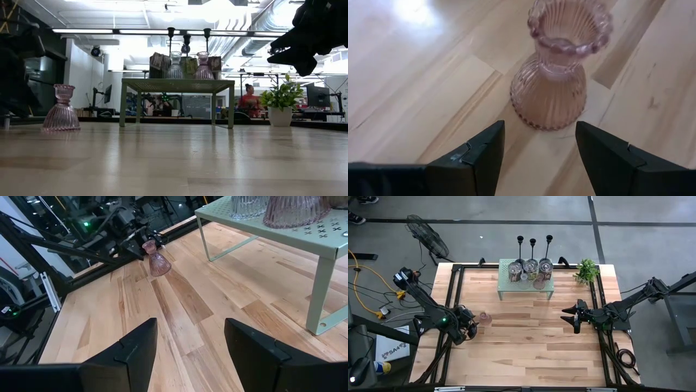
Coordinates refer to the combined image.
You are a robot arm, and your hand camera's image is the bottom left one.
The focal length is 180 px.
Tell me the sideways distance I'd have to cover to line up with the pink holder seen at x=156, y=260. Left by 7.2 cm.
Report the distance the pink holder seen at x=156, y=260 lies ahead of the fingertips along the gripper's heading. 42.8 cm.
